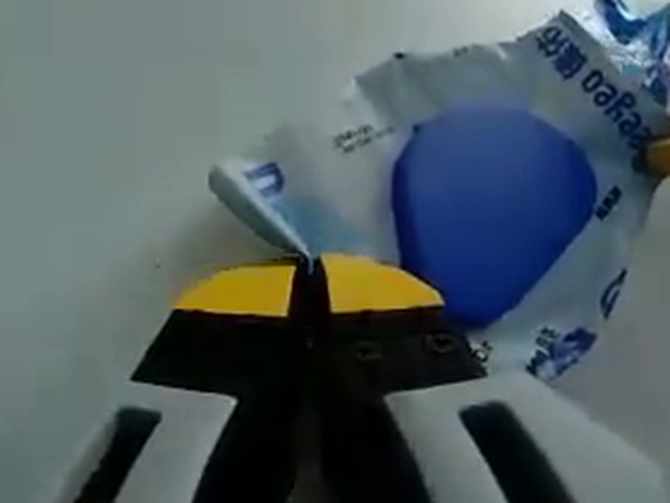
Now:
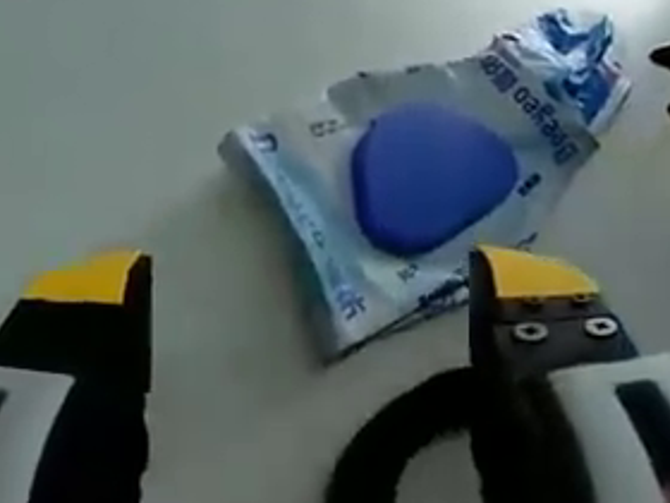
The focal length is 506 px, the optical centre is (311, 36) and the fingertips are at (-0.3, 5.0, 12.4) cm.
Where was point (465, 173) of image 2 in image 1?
[534, 192]
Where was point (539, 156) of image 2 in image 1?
[616, 164]
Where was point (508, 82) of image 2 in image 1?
[574, 64]
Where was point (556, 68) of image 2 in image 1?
[621, 58]
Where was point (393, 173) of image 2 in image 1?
[446, 198]
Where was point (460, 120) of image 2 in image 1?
[523, 122]
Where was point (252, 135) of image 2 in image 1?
[247, 171]
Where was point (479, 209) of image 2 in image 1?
[558, 242]
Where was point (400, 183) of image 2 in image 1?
[456, 211]
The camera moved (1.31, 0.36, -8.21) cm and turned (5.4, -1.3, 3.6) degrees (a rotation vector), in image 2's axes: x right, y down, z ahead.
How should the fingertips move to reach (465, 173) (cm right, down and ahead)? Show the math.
In image 1: (534, 192)
Lens distortion: too large to triangulate
Estimated depth ~ 25.9 cm
Right of the camera ~ 8.4 cm
Down from the camera ~ 7.5 cm
From the fingertips = (right, down, depth) - fingertips = (8.4, 7.5, 25.9) - (-0.3, 5.0, 12.4) = (8.7, 2.5, 13.5) cm
Between the fingers? no
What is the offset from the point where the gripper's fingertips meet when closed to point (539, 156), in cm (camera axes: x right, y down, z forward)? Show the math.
In image 1: (616, 164)
Lens distortion: too large to triangulate
Estimated depth ~ 28.4 cm
Right of the camera ~ 14.1 cm
Down from the camera ~ 7.4 cm
From the fingertips = (right, down, depth) - fingertips = (14.1, 7.4, 28.4) - (-0.3, 5.0, 12.4) = (14.4, 2.4, 16.0) cm
Between the fingers? no
